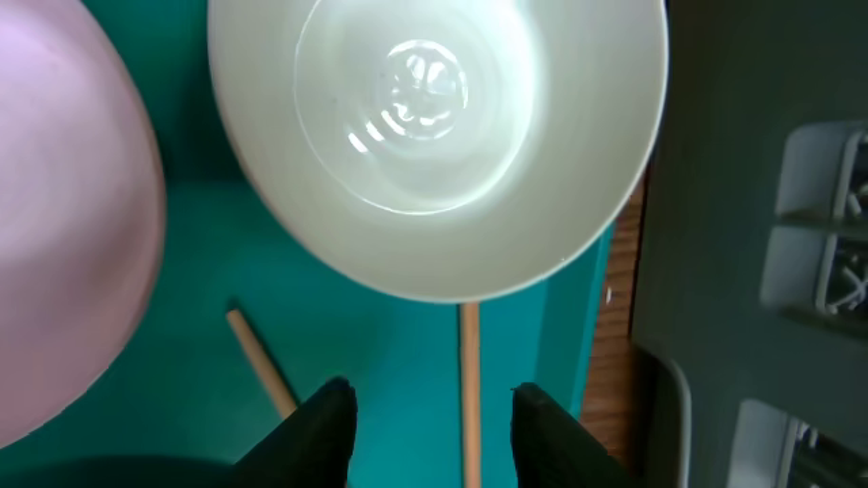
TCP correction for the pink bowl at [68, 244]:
Left 11 cm, up 2 cm.
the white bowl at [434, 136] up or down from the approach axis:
Up.
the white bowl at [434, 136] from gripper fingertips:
9 cm.
